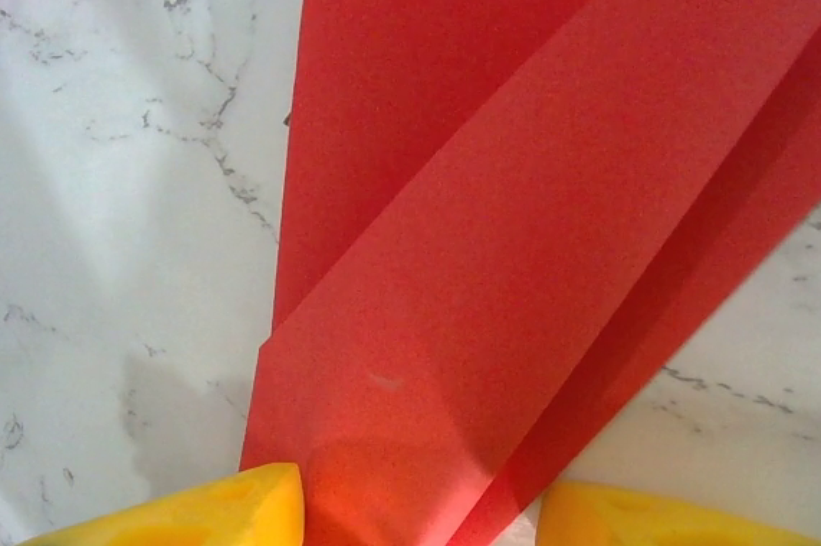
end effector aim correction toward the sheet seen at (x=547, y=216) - 0.014 metres to the right and 0.048 metres up
